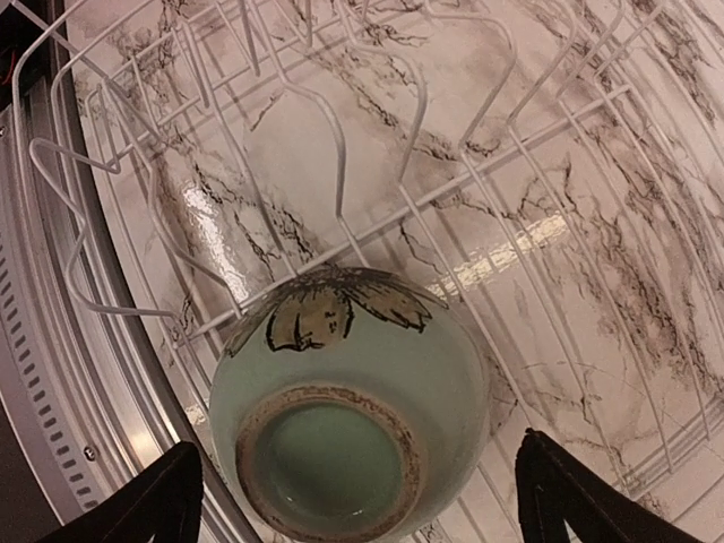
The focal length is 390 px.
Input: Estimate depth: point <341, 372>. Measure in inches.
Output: 4.0 inches
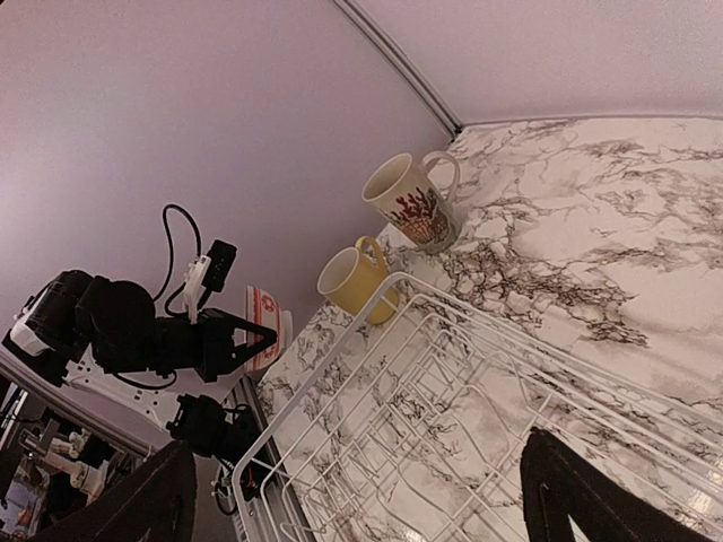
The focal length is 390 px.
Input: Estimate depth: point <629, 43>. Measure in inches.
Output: 14.0 inches
